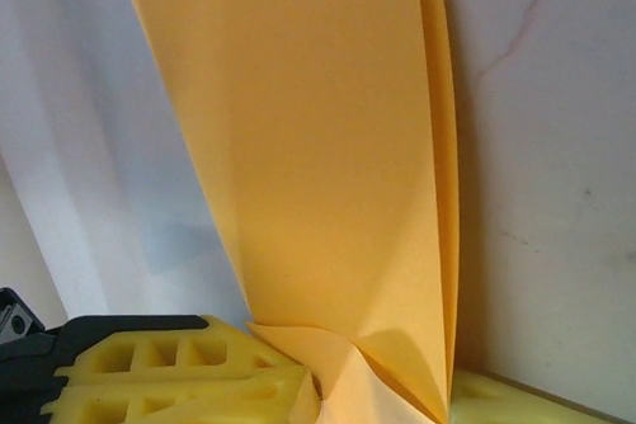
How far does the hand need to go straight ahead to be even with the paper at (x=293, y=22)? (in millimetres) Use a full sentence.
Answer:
The axial distance from the jaws to the paper at (x=293, y=22) is 29 mm.
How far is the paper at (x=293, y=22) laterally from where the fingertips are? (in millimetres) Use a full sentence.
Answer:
Compared with the fingertips, the paper at (x=293, y=22) sits off to the side by 14 mm to the left.
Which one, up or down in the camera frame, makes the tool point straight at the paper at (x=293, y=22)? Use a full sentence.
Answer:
To face the paper at (x=293, y=22) head-on, the arm should shift in its camera frame up.
